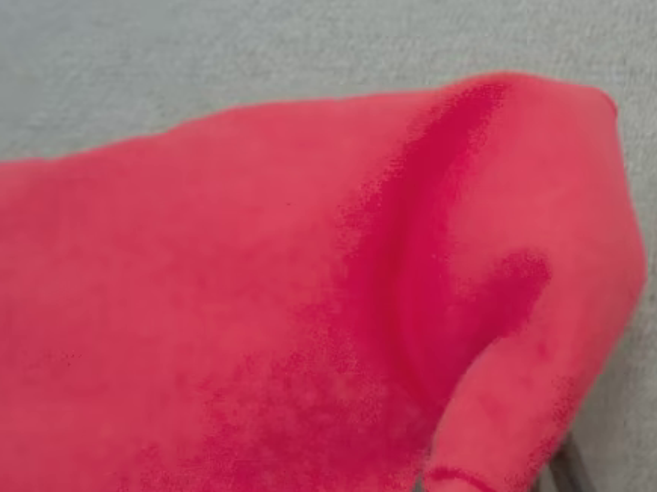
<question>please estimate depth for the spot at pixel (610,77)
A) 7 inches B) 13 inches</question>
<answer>A</answer>
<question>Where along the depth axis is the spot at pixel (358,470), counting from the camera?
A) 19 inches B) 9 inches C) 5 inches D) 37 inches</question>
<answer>C</answer>
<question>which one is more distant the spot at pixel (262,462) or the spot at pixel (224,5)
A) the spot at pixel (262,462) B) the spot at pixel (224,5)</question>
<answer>B</answer>
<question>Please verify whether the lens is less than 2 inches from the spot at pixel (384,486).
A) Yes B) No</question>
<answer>B</answer>
